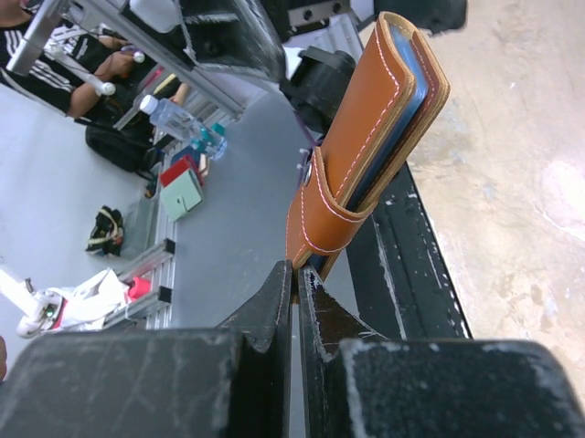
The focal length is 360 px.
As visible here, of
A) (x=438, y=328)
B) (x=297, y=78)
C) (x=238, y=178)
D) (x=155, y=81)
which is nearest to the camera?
(x=438, y=328)

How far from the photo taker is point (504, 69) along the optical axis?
425mm

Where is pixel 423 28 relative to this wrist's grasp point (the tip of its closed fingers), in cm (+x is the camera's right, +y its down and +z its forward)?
(6.4, -11.7, 3.0)

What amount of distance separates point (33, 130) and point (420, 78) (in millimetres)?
3020

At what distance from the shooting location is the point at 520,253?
34.5cm

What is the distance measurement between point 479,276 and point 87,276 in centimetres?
252.3

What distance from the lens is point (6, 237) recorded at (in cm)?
206.3

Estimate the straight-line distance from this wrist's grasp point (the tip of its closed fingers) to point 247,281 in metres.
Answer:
0.440

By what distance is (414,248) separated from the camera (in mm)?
415

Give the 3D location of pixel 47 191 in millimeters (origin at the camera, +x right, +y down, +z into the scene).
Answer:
(-1654, -220, 2335)

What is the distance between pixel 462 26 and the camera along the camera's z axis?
16.4cm

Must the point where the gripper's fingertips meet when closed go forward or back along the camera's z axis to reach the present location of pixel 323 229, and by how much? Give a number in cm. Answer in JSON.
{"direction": "back", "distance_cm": 3.0}

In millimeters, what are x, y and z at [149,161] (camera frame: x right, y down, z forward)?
(-1228, -512, 2925)

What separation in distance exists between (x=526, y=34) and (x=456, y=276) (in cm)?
30.4

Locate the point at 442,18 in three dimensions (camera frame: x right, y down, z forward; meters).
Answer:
(0.067, -0.097, 0.167)

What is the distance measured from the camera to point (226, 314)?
57.7 cm

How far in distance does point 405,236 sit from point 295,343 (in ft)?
1.178

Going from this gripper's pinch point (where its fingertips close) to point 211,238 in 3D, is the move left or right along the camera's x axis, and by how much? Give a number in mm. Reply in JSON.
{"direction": "left", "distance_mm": 167}

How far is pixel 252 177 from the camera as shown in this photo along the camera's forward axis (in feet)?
2.206

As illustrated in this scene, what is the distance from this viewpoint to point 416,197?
43.9 centimetres

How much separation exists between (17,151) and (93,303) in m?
2.114

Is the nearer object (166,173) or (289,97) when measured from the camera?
(289,97)

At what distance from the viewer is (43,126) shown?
2478 mm

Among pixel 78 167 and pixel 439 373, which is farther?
pixel 78 167

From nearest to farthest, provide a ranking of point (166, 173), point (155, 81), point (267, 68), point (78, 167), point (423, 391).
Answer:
point (423, 391)
point (267, 68)
point (166, 173)
point (155, 81)
point (78, 167)

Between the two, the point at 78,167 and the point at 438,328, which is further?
the point at 78,167

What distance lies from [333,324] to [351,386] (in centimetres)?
5.0
